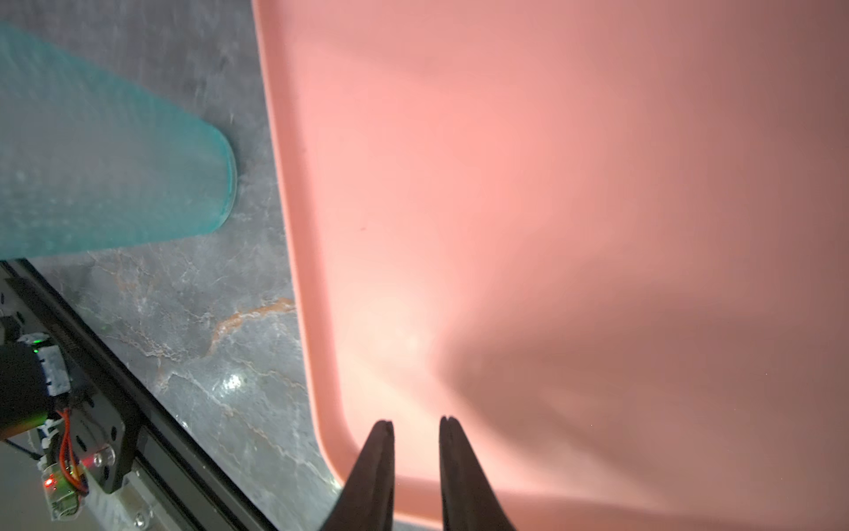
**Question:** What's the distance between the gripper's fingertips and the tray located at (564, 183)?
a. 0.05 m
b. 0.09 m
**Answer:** b.

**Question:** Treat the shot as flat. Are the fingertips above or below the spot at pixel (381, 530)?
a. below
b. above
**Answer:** b.

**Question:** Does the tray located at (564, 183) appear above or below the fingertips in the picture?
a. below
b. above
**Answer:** b.

